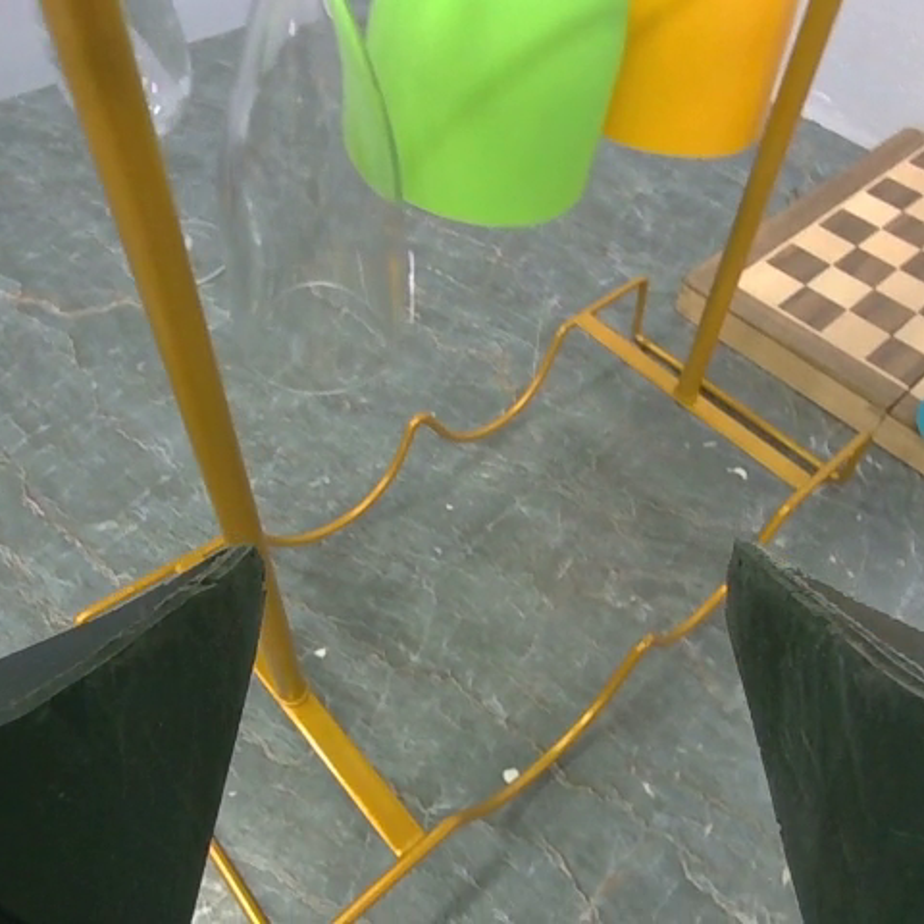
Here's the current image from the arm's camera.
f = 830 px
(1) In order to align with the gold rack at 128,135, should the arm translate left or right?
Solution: left
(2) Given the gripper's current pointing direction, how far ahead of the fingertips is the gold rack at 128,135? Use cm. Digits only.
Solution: 3.3
